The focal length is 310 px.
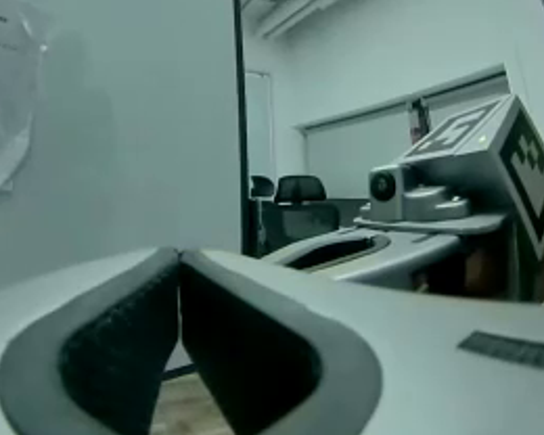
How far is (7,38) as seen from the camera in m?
0.284

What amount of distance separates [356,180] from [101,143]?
8.719 ft

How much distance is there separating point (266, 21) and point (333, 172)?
1732 mm

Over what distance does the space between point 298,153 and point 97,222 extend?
3097 mm

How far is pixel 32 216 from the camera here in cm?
36.3

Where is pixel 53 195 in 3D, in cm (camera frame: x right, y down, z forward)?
(-29.8, -1.1, 38.0)

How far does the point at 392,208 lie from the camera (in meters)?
0.210

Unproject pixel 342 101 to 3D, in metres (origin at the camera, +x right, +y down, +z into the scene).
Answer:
(0.684, -1.022, 2.857)

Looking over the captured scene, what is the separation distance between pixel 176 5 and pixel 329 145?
105.71 inches

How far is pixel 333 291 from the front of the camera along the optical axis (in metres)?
0.089

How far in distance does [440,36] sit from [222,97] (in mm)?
2298

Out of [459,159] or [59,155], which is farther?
[59,155]

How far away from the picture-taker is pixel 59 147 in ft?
1.231

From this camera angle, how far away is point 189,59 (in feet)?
1.696

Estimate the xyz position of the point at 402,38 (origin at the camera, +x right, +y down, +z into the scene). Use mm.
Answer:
(1136, -1328, 2298)

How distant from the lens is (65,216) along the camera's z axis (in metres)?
0.397

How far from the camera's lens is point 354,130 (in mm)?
2821

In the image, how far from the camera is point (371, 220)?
0.728 feet

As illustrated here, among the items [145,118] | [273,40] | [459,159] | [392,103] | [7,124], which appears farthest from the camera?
[273,40]

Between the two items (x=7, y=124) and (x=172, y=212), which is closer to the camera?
(x=7, y=124)

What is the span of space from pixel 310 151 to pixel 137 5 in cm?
290.2

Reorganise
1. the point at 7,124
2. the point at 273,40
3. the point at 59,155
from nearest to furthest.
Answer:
the point at 7,124, the point at 59,155, the point at 273,40

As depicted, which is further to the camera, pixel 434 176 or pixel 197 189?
pixel 197 189
